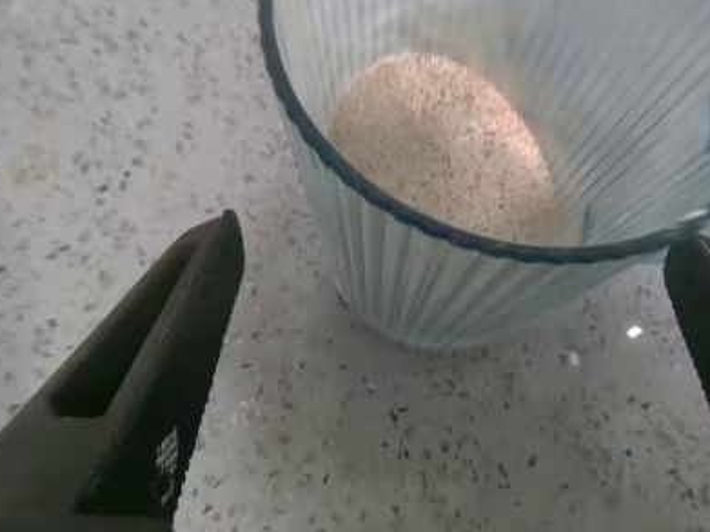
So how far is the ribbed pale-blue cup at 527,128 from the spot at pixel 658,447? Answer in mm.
111 mm
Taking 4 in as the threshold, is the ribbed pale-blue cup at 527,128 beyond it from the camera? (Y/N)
Y
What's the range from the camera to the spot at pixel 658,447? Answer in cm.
17.2 cm
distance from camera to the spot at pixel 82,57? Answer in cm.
21.2 cm
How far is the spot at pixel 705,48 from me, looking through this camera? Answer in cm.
10.9 cm
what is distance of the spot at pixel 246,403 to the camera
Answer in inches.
6.9 in
